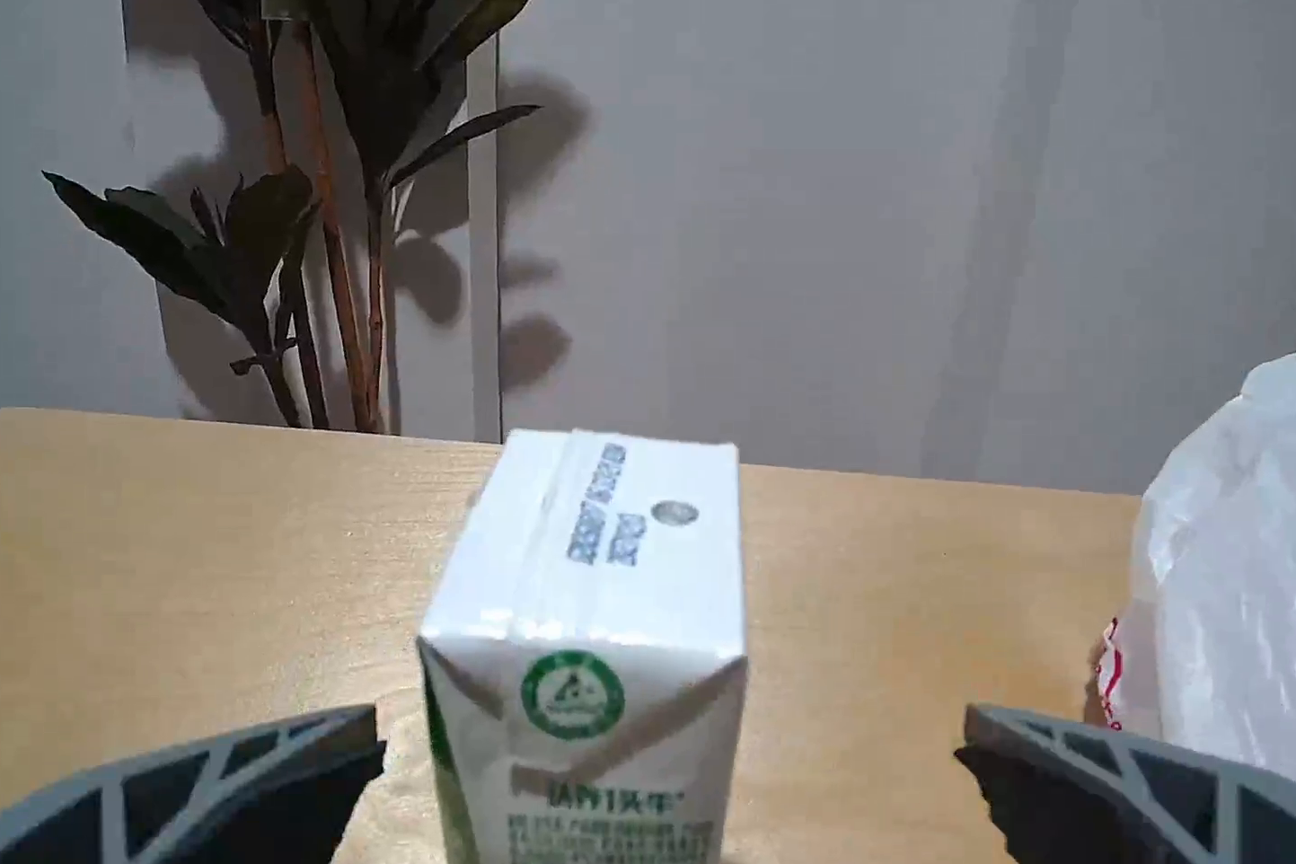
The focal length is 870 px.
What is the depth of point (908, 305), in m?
1.49
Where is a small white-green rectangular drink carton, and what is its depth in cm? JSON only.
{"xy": [581, 641], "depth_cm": 9.0}
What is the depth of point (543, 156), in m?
1.38
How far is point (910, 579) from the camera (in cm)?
31.6
